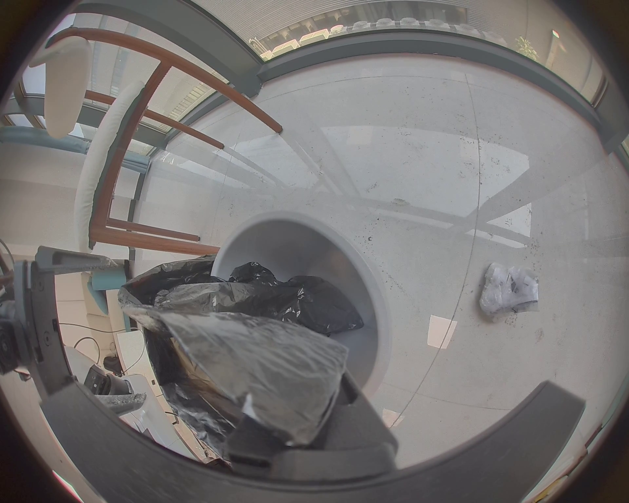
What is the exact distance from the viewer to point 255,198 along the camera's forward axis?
0.519 m

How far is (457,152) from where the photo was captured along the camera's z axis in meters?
0.269

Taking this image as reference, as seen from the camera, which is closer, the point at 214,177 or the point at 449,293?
the point at 449,293

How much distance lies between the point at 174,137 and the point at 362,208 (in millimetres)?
1882

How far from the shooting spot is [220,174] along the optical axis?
633mm

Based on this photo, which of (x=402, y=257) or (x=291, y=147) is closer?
(x=402, y=257)

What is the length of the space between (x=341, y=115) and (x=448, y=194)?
348 millimetres

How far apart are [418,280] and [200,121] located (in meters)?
1.483

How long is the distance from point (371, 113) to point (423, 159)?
7.45 inches

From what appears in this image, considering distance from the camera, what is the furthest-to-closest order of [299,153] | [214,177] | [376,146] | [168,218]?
[168,218]
[214,177]
[299,153]
[376,146]

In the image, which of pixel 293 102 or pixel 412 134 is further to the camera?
pixel 293 102

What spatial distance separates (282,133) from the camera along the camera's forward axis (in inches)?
19.10

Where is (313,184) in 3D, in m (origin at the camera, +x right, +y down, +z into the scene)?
(-0.001, -0.175, 0.425)

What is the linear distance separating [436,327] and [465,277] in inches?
4.52

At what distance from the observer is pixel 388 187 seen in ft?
1.117

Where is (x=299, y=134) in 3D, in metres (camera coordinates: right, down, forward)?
(-0.043, -0.357, 0.456)

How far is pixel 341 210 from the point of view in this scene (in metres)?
0.388

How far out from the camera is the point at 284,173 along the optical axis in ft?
1.544

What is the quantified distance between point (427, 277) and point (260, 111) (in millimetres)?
596

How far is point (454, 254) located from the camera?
0.276 m

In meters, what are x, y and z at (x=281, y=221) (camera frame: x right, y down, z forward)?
(-0.032, -0.030, 0.165)

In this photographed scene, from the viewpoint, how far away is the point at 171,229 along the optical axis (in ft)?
2.880

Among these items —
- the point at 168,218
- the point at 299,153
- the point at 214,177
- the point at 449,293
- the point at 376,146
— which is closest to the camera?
the point at 449,293
